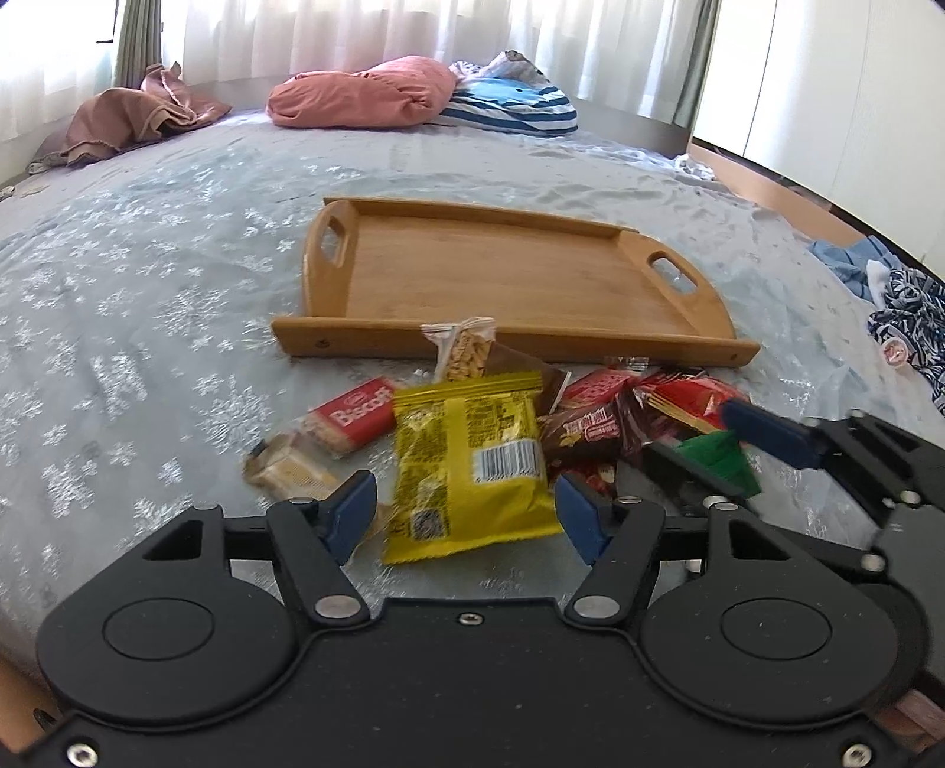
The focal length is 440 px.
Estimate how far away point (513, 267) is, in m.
0.393
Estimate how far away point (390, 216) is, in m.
0.450
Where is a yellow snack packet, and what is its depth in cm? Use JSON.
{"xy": [471, 475], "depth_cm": 18.0}
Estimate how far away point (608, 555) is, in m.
0.075
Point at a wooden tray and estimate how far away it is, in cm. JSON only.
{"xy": [569, 289], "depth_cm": 37.9}
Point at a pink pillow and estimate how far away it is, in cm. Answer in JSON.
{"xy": [401, 91], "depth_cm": 97.6}
